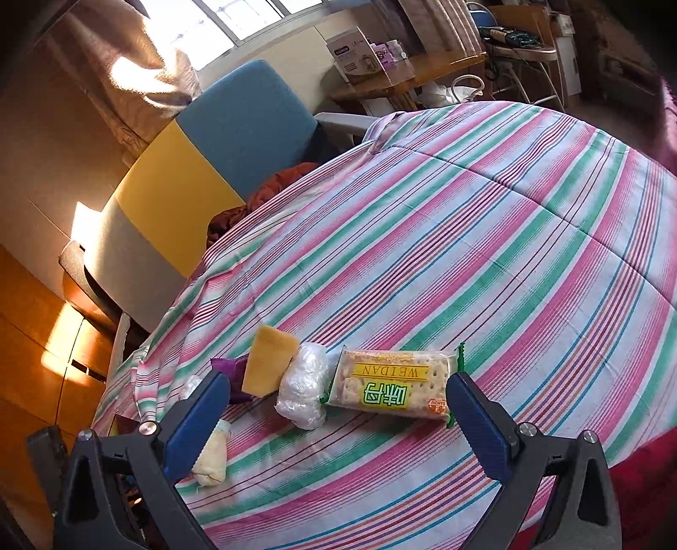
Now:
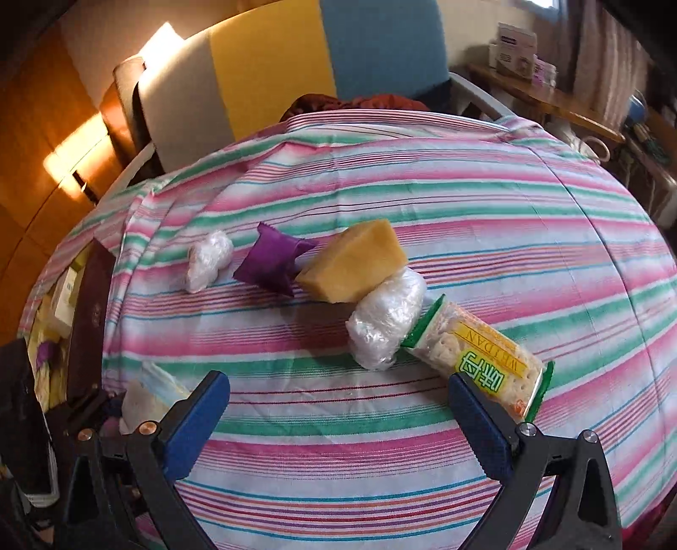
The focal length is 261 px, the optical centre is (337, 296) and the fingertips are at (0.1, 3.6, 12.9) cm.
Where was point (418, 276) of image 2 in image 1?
[312, 345]
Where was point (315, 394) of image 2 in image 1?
[289, 461]
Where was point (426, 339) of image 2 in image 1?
[334, 390]
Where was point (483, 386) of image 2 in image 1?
[390, 405]
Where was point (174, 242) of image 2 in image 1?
[171, 395]
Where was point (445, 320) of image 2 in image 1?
[345, 367]
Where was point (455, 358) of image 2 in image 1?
[358, 395]
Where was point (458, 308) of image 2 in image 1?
[353, 351]
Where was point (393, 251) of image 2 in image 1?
[281, 341]
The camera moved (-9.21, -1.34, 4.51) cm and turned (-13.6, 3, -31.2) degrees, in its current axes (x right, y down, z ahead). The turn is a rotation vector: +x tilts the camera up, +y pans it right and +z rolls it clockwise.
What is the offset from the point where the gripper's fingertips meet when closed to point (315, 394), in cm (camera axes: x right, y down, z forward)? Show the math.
Match in image 1: (289, 461)
Lens distortion: too large to triangulate
Depth ≈ 16.4 cm
Right of the camera ≈ -1.4 cm
Down from the camera ≈ 6.5 cm
From the fingertips = (right, down, depth) − fingertips = (-1.4, 6.5, 16.4) − (0.1, 3.6, 12.9) = (-1.5, 2.9, 3.5) cm
Would closing now pinch that exact spot? no
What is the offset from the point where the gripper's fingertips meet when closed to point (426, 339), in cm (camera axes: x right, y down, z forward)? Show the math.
Match in image 1: (334, 390)
Lens distortion: small
Corrected for the turn = (334, 390) rotated by (13.6, -3, 31.2) degrees = (291, 310)
Disparity in x = 291 − 426 = -135 px
Pixels from centre = 291 − 337 = -46 px
Depth = (focal length × move right − pixels from centre × move ahead) / disparity = (261 × (-9.21) − (-46) × 4.51) / (-135) = (-2403.81 − (-207.46)) / (-135) = -2196.35 / (-135) = 16.3 cm
Right of the camera ≈ 5.8 cm
Down from the camera ≈ 2.8 cm
From the fingertips = (right, down, depth) − fingertips = (5.8, 2.8, 16.3) − (0.1, 3.6, 12.9) = (5.7, -0.8, 3.4) cm
Would closing now pinch that exact spot? no
